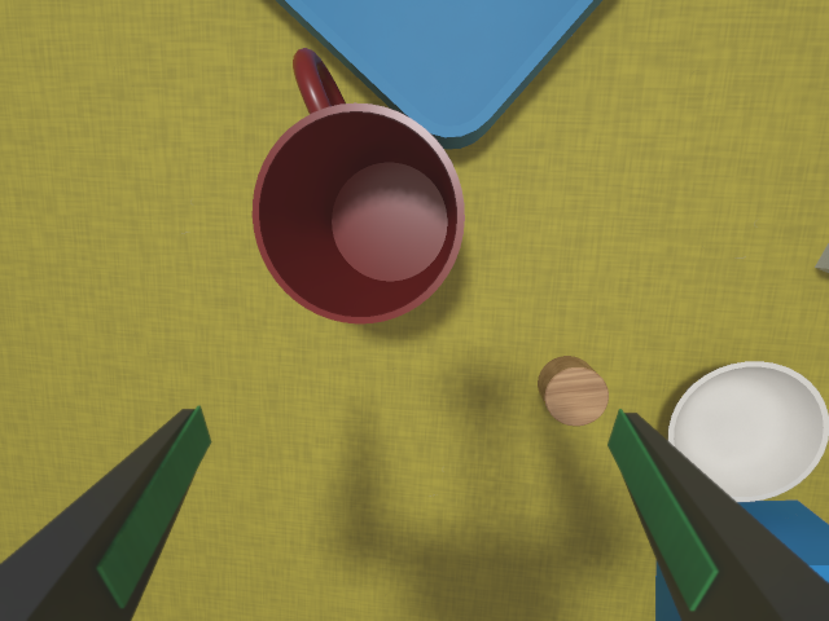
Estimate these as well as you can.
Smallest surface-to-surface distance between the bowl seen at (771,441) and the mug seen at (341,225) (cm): 15.1
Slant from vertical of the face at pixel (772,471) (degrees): 41
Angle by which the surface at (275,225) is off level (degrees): 87
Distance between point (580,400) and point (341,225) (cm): 16.9
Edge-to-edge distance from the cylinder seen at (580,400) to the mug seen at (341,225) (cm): 8.7
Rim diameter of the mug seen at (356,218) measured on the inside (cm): 8.0
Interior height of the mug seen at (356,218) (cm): 8.4
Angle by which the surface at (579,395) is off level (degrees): 0
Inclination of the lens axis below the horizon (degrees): 79
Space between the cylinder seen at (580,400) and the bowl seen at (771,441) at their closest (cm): 3.7
